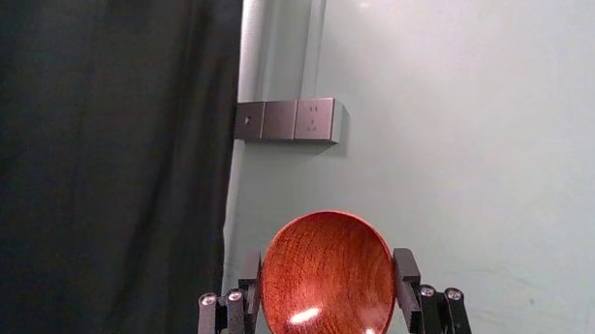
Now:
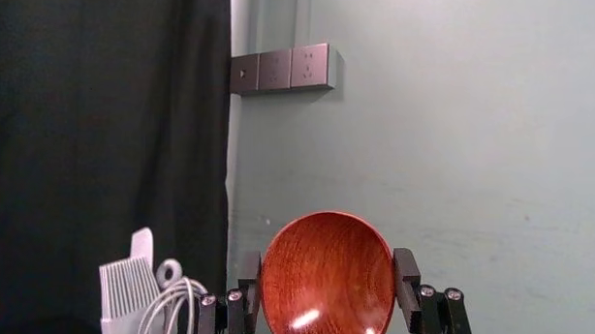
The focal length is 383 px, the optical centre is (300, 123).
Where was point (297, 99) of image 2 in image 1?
[301, 150]
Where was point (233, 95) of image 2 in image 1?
[236, 140]
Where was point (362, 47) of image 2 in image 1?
[368, 105]
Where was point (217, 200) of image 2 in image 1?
[213, 248]
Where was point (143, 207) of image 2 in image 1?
[137, 256]
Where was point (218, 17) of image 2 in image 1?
[227, 63]
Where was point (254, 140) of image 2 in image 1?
[255, 188]
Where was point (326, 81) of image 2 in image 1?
[329, 136]
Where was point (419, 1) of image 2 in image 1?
[427, 63]
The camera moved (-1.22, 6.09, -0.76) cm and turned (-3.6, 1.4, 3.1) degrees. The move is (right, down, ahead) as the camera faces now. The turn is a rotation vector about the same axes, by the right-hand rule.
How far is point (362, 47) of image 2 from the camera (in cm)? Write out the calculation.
Same point in image 1: (368, 105)
Lens distortion: small
Corrected for the turn = (368, 105) rotated by (3.6, -1.4, -3.1) degrees = (357, 77)
Shift in y = 77 - 47 = 30 px
Pixels from centre = 77 - 123 = -46 px
Depth = (focal length * move down - pixels from centre * move ahead) / shift = (383 * 6.09 - (-46) * (-0.76)) / 30 = (2332.47 - 34.96) / 30 = 2297.51 / 30 = 76.6 cm
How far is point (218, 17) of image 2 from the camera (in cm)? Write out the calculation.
Same point in image 1: (227, 63)
Lens distortion: small
Corrected for the turn = (227, 63) rotated by (3.6, -1.4, -3.1) degrees = (212, 42)
Shift in y = 42 - 17 = 25 px
Pixels from centre = 42 - 123 = -81 px
Depth = (focal length * move down - pixels from centre * move ahead) / shift = (383 * 6.09 - (-81) * (-0.76)) / 25 = (2332.47 - 61.56) / 25 = 2270.91 / 25 = 90.8 cm
